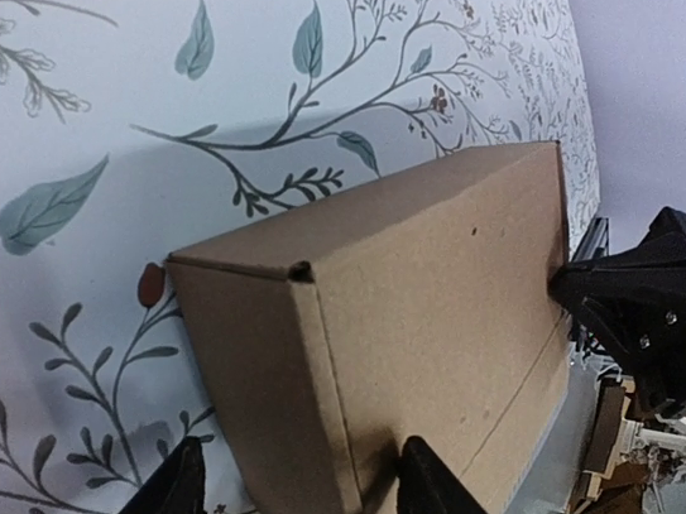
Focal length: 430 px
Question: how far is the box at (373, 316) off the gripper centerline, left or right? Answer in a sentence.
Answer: The left/right displacement of the box at (373, 316) relative to the tool tip is 14 mm to the right.

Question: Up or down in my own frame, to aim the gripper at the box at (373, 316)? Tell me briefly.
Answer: Move the gripper up.

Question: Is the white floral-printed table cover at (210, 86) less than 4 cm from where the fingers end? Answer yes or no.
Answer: no

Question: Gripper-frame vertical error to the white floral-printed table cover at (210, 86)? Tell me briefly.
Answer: Go 77 mm up.

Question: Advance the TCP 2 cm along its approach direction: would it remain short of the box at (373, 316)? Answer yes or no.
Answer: no

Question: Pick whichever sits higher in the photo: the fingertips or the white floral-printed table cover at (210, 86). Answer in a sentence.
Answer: The white floral-printed table cover at (210, 86) is higher in the photo.

